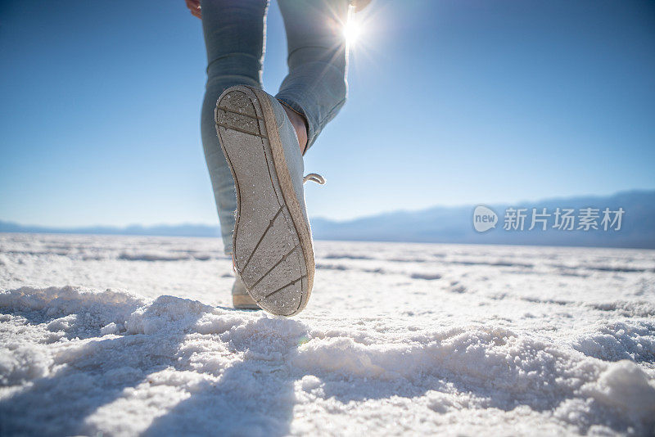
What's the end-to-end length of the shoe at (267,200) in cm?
25.5 cm.
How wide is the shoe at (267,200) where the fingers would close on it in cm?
9.7 cm.
